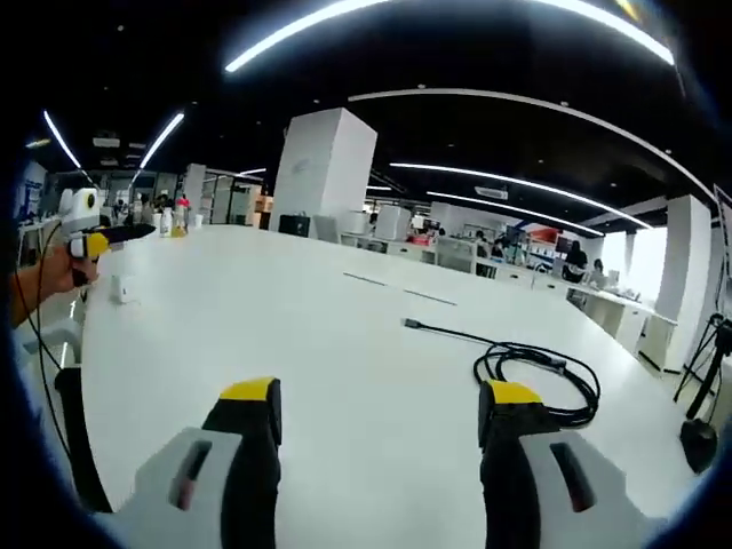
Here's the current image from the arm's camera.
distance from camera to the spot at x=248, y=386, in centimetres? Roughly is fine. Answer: roughly 9 cm
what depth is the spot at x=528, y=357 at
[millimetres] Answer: roughly 265 mm
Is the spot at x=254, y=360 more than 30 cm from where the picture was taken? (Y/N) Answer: N
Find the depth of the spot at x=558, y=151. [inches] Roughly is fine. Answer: roughly 100 in
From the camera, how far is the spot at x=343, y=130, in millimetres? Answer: roughly 2900 mm
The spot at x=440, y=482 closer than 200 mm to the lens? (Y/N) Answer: Y
